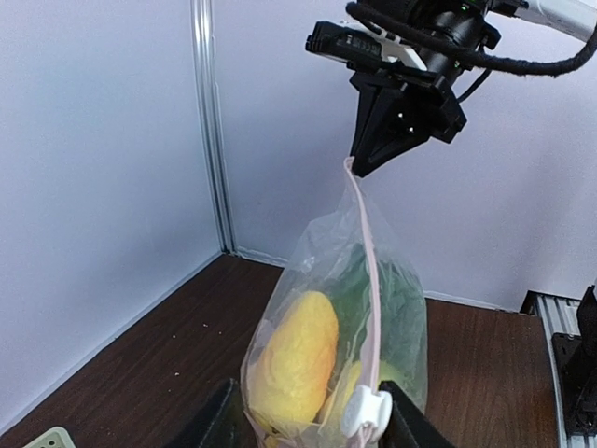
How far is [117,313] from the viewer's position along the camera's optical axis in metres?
0.512

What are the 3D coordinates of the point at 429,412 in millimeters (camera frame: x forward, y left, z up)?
(338, -158, -229)

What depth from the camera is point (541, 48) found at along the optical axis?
339 mm

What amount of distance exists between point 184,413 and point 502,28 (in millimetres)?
734

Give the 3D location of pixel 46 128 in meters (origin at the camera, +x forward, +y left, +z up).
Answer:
(0.343, 0.393, 0.159)

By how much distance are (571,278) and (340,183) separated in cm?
51.2

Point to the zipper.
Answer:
(375, 301)

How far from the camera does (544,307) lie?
476 millimetres

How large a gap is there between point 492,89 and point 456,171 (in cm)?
15.6

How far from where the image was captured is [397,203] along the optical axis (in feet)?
1.838

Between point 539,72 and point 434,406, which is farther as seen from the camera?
point 434,406

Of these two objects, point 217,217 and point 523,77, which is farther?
point 217,217

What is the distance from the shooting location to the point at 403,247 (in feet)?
1.939

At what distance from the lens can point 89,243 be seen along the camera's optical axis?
1.469 feet

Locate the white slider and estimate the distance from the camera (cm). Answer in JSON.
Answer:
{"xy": [366, 413], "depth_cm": 7.4}

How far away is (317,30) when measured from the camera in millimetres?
188

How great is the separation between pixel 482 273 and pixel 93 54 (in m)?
0.807

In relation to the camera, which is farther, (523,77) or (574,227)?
(574,227)

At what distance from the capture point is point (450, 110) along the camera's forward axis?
0.737 feet
